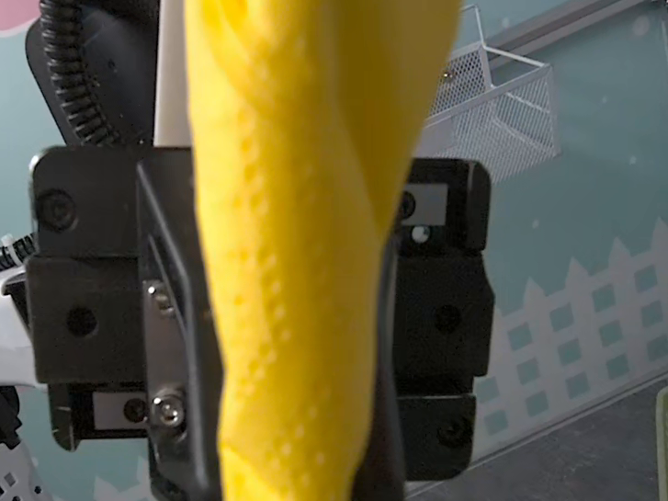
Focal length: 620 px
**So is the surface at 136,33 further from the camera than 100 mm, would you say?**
Yes.

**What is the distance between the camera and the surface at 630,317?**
849 mm.

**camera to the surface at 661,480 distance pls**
523 mm.

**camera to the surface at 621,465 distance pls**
666 mm.

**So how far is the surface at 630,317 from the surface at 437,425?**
808 mm.

